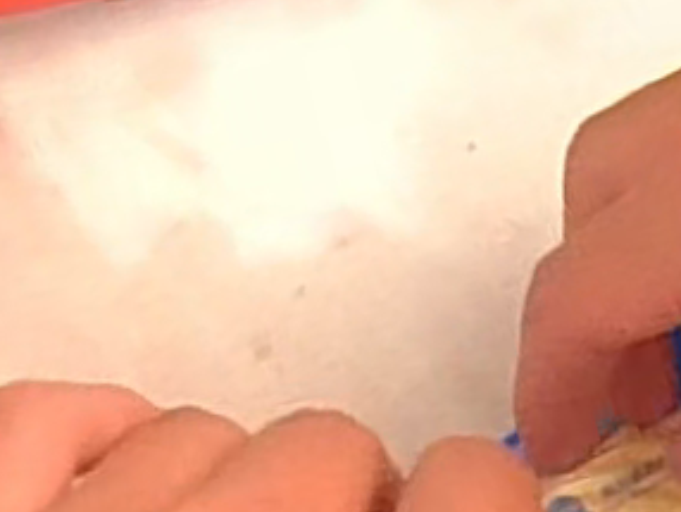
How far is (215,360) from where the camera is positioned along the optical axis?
0.915 ft

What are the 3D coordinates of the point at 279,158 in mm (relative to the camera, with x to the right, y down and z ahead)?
(-12, -19, 289)

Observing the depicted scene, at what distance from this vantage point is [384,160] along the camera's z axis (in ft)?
0.95

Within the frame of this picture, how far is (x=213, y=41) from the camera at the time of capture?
0.29m

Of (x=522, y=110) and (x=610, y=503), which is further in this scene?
(x=522, y=110)

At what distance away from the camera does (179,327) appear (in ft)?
0.92

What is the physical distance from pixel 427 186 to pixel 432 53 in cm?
2.7

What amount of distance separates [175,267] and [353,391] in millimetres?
41

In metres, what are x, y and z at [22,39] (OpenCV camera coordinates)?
(-0.062, -0.042, 0.293)

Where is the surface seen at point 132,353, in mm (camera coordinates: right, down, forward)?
(-38, 18, 279)

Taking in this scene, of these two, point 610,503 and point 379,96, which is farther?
point 379,96

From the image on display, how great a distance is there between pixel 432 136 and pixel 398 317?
3.7cm

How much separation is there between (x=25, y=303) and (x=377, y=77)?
0.08 m

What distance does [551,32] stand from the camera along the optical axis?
29.6 centimetres

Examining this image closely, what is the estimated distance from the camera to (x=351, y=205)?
288 mm

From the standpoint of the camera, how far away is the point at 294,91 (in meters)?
0.29

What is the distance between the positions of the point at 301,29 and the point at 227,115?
23 mm

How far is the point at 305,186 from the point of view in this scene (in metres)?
0.29

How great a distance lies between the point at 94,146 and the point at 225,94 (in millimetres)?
27

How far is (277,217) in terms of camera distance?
287 millimetres
